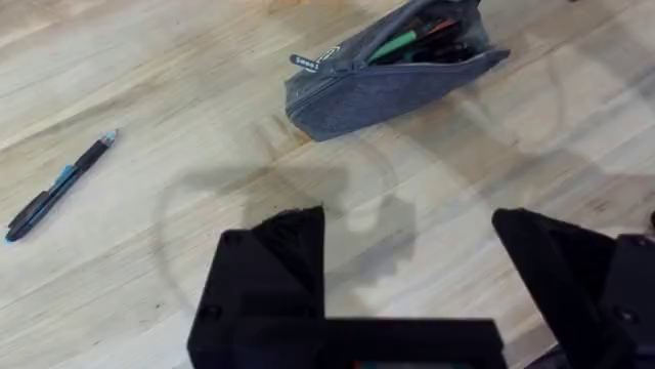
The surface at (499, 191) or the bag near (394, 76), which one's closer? The bag near (394, 76).
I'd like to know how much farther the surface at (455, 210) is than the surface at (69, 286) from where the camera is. 0.07 m.
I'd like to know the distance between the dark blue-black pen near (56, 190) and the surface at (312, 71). 0.28 m.
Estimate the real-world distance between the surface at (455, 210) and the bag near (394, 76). 0.18 m.
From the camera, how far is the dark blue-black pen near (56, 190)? 0.37 m.
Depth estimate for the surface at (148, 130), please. 0.39 m.
